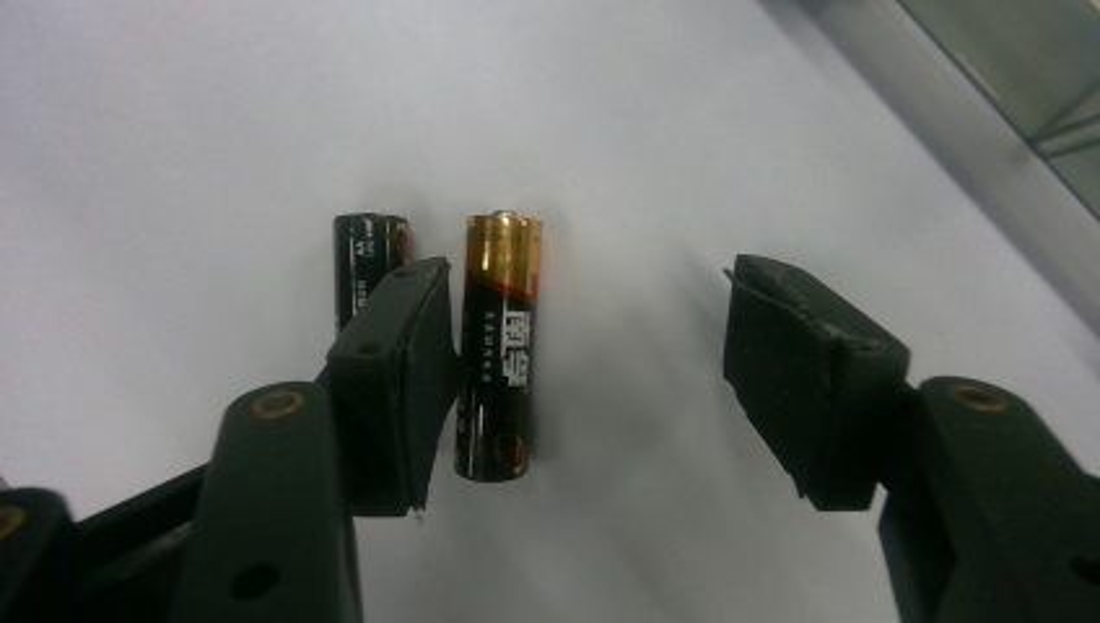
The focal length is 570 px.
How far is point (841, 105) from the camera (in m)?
0.110
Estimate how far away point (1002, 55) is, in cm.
10.7
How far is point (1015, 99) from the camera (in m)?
0.107
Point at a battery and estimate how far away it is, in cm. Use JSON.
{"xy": [502, 232], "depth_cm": 10.2}
